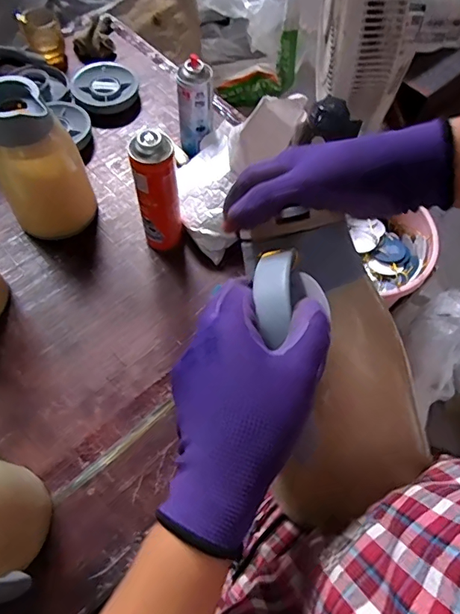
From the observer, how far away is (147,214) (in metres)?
0.71

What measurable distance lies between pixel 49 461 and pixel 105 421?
0.285 ft

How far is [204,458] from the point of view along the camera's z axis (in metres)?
0.23

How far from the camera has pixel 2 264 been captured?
75.5 cm

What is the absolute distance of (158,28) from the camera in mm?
1211

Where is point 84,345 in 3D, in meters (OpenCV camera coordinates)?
(-0.226, 0.059, 0.691)

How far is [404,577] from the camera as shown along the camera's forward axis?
0.644 ft

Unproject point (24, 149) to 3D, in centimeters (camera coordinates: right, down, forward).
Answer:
(-29.9, -23.0, 64.9)

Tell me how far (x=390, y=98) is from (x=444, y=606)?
3.218 feet

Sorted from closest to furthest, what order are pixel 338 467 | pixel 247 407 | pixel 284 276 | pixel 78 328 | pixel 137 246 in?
pixel 247 407
pixel 284 276
pixel 338 467
pixel 78 328
pixel 137 246

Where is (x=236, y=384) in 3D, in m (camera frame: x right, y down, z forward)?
(0.003, 0.041, 0.238)

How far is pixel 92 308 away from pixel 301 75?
1.27 meters

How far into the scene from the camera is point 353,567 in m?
0.23

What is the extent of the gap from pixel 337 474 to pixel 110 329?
0.47 metres

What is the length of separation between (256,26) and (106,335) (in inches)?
52.52

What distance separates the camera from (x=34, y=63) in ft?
3.29

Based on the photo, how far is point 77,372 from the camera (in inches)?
26.46

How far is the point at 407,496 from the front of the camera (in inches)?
9.66

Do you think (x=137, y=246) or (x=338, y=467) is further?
(x=137, y=246)

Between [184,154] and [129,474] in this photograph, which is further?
[184,154]

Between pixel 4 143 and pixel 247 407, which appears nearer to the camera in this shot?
pixel 247 407

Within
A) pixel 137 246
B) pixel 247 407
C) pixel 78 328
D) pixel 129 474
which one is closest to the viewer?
pixel 247 407

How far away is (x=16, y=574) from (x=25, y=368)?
0.30 meters
